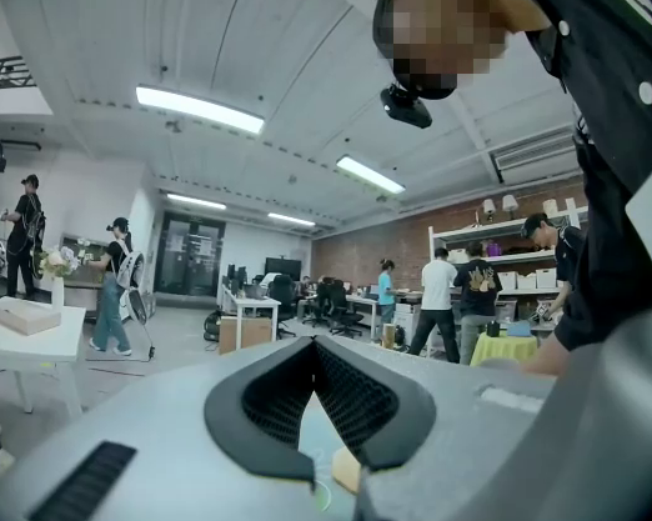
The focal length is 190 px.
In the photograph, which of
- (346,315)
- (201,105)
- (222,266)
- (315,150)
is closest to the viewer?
(201,105)

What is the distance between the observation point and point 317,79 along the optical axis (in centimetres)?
128.3

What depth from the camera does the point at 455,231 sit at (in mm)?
2429

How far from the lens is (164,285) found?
4.295 m

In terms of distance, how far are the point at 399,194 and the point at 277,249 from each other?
3885 millimetres

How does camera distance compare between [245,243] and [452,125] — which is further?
[245,243]

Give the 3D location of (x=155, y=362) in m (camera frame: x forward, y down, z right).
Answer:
(1.571, 1.239, -1.911)

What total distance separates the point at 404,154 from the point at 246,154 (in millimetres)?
2331

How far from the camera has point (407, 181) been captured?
9.793 ft

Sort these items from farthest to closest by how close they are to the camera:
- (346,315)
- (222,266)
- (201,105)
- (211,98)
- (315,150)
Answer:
(222,266)
(346,315)
(315,150)
(211,98)
(201,105)

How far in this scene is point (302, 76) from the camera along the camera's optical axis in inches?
49.22

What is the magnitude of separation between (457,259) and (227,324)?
321.8 centimetres

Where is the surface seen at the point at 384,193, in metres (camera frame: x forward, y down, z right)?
(3.541, -1.329, 1.173)

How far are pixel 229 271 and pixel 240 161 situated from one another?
9.137 ft

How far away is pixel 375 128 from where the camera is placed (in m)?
1.890

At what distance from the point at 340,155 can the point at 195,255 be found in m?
4.846

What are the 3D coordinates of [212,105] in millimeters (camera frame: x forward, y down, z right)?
(1119, -1293, -948)

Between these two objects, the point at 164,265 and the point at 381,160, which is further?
the point at 164,265

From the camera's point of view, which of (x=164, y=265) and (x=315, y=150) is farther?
(x=164, y=265)

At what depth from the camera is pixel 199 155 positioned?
2359 millimetres

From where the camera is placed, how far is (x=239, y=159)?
8.394 feet

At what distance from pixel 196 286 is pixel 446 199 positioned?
21.494 feet

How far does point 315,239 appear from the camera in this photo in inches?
254.77
